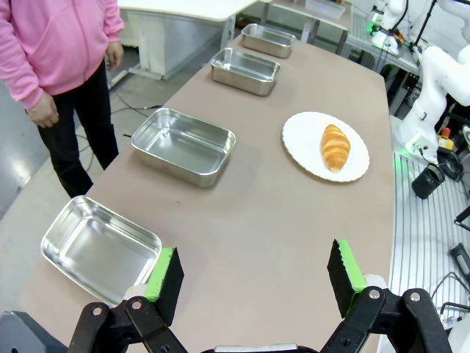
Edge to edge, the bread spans 6.8 cm.
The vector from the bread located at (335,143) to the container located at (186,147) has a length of 32.7 cm.
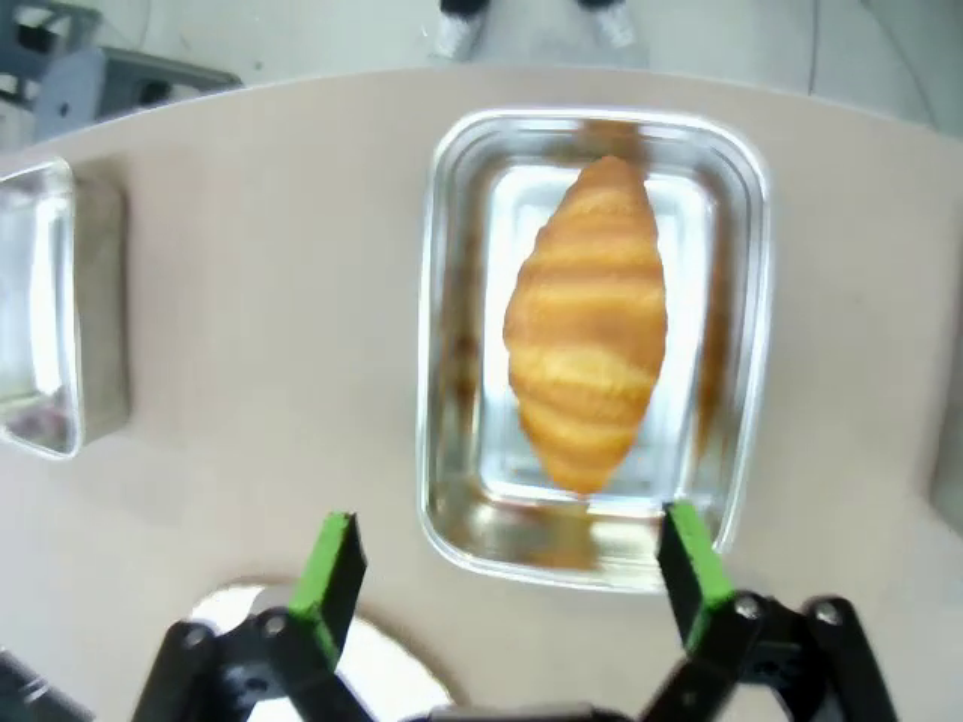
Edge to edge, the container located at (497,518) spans 13.0 cm.
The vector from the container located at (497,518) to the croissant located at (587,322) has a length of 10.5 cm.
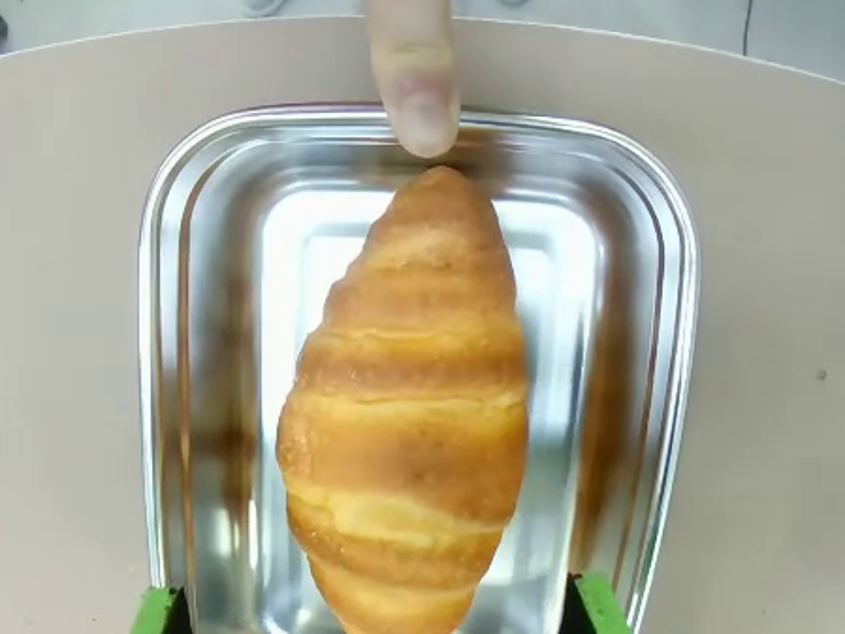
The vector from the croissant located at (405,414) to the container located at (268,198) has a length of 8.0 cm.
